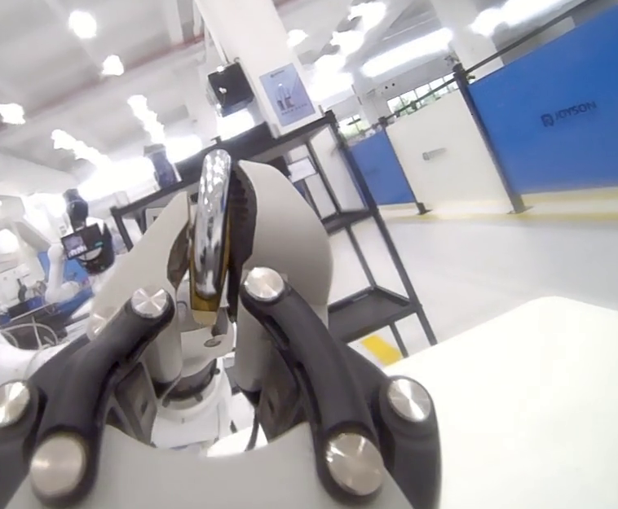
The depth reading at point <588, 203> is 2.80 meters.
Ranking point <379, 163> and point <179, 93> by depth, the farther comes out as point <179, 93>.
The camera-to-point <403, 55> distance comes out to 6.01 meters.
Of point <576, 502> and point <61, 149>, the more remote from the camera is point <61, 149>.
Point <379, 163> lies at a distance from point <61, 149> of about 4.55 meters.
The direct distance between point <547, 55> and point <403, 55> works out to 4.08 meters.
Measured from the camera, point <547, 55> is 2.39 meters away.
